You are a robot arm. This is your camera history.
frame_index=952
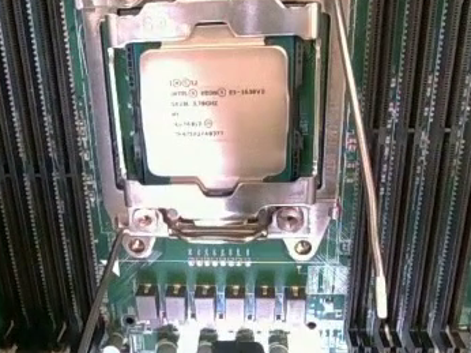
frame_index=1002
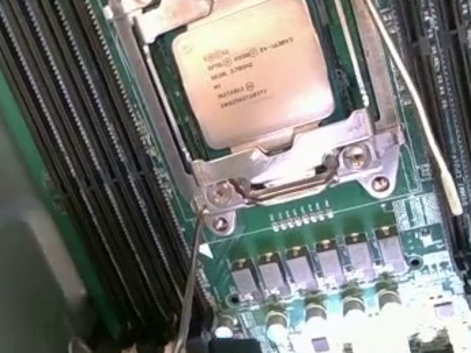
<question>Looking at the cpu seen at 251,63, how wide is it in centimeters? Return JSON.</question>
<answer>{"result_cm": 4}</answer>
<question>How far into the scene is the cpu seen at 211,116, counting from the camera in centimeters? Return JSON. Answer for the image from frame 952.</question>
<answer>{"result_cm": 16}</answer>
